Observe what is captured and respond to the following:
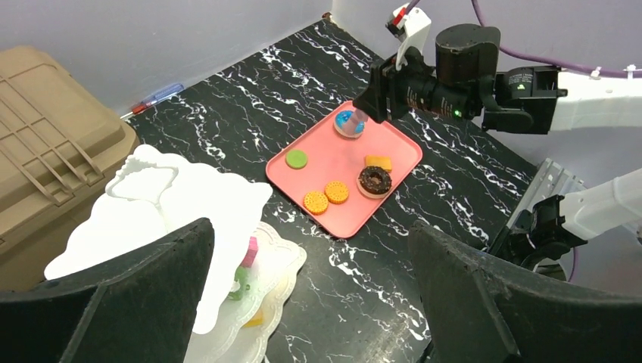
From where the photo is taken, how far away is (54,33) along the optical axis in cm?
50.2

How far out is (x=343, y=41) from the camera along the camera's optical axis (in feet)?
2.99

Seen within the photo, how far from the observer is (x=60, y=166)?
0.37 m

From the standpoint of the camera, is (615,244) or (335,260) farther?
(615,244)

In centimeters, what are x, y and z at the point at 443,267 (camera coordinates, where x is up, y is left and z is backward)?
(-2.8, -4.3, -11.0)

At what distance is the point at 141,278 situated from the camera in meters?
0.09

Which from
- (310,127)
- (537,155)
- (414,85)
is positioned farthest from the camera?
(537,155)

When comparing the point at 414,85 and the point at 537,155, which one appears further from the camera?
the point at 537,155

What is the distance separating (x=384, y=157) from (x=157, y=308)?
0.65 m

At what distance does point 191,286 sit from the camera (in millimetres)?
122

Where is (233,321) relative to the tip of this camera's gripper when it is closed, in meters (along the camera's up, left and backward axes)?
(-0.139, 0.091, -0.226)

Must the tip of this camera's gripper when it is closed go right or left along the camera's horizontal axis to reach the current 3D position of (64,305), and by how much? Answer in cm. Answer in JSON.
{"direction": "left", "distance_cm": 4.5}

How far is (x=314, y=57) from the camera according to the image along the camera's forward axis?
2.812ft

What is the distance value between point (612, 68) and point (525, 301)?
77.9 centimetres

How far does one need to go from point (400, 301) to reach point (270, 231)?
282 mm

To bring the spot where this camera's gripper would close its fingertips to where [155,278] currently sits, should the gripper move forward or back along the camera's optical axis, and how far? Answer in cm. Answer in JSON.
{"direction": "back", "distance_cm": 5.4}

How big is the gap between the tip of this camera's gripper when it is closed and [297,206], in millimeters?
477

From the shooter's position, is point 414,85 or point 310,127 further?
point 310,127

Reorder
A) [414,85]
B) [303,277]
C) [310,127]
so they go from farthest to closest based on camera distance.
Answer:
[310,127], [303,277], [414,85]

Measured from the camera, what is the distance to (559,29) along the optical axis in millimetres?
624

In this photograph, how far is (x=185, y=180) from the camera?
12.62 inches

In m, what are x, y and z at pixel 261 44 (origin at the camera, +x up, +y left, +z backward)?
(0.359, 0.137, -0.834)

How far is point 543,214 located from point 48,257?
0.78 m

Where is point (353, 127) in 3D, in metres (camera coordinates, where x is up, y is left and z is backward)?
(0.124, -0.085, -0.713)

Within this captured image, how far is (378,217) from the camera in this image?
642 mm

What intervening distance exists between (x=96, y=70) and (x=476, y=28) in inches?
24.37

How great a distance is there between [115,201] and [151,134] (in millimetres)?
397
